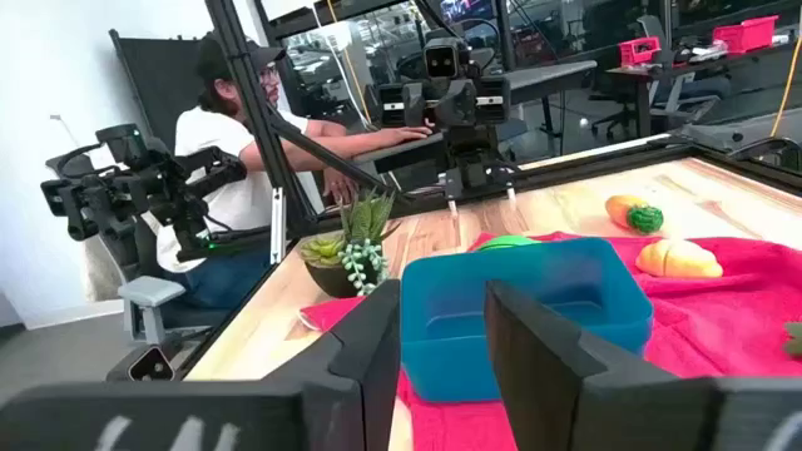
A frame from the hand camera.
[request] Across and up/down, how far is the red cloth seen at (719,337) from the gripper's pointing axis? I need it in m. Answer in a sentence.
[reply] In the tool frame, pointing the fingers straight at the red cloth seen at (719,337) calls for a shift of 0.225 m to the right and 0.131 m down.
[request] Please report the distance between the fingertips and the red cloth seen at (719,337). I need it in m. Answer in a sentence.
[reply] The distance separating the red cloth seen at (719,337) from the fingertips is 0.307 m.
